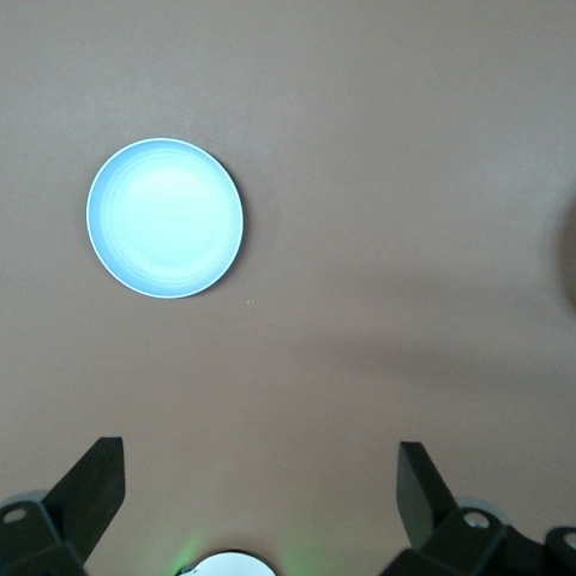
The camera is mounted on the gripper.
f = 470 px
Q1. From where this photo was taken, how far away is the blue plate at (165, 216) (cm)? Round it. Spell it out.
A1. sixty centimetres

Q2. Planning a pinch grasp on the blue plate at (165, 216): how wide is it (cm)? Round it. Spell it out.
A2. twenty centimetres

